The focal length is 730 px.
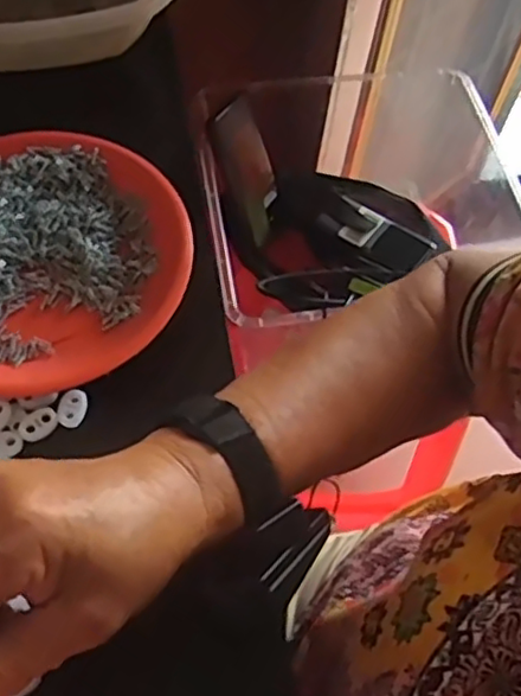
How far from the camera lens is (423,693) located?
268 millimetres

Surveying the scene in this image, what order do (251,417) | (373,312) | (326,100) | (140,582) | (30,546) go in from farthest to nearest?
(326,100)
(373,312)
(251,417)
(140,582)
(30,546)

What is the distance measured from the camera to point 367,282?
71.6cm

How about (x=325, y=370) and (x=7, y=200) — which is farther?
(x=7, y=200)

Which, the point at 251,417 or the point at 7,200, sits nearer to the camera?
the point at 251,417

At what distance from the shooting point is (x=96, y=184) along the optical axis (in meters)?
0.480

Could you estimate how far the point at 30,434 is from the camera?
0.401 m

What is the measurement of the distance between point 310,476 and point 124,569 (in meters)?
0.113

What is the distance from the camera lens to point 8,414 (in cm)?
40.7

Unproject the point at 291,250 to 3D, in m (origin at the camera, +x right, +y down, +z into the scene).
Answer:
(0.034, -0.108, 0.812)

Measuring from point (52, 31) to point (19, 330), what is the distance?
0.219 m

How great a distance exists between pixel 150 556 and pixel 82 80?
0.442m

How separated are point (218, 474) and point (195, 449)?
14 mm

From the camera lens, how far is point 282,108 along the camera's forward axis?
799mm

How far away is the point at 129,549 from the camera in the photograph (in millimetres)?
262

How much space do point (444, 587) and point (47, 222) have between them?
1.061ft

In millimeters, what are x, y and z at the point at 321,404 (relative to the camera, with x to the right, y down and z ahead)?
(28, 27, 344)

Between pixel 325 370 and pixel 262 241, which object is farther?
pixel 262 241

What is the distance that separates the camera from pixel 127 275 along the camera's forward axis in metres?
0.455

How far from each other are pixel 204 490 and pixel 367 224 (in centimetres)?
54.1

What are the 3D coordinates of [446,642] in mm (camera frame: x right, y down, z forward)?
(67, 105, 267)

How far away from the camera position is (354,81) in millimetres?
788

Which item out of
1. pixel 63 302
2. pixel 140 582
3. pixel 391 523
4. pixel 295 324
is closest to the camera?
pixel 140 582
